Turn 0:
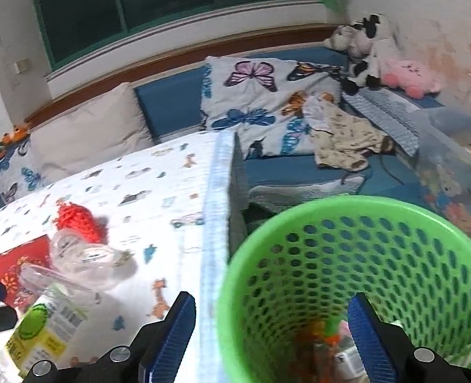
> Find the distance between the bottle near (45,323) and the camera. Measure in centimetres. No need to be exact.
Approximately 22cm.
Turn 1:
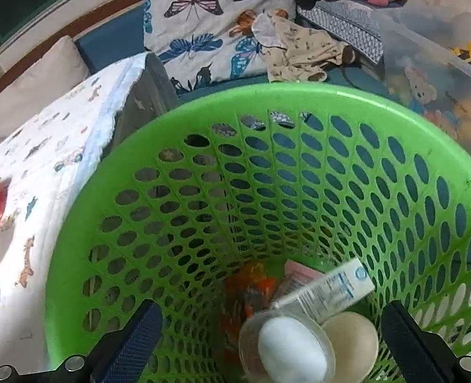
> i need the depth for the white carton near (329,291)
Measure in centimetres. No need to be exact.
It's 27cm away.
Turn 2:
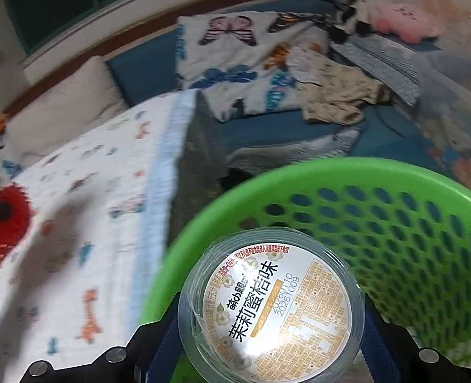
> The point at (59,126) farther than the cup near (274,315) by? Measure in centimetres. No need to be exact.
About 94cm.
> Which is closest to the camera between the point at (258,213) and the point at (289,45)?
The point at (258,213).
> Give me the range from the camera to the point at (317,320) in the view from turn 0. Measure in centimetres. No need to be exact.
The depth is 40cm.
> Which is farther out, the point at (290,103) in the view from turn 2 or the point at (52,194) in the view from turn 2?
The more distant is the point at (290,103) in the view from turn 2.
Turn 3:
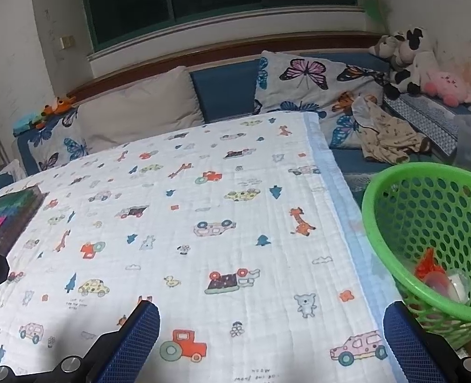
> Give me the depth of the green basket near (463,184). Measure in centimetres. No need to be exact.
It's roughly 34cm from the lens.
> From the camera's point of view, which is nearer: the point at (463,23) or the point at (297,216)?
The point at (297,216) is in front.
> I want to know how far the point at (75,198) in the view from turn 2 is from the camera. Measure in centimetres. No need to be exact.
Close to 35cm.
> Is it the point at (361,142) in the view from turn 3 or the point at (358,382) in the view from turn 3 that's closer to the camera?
That would be the point at (358,382) in the view from turn 3.
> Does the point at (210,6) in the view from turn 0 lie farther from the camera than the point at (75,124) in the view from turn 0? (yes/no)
Yes
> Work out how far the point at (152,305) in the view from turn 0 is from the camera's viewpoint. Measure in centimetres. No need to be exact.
Looks like 27cm.
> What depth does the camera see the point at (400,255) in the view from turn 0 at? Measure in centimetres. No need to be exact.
Approximately 30cm.
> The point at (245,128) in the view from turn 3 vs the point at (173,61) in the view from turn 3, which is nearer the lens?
The point at (245,128) in the view from turn 3 sits closer.
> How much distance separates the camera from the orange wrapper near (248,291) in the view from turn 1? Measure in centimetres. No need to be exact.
Close to 33cm.
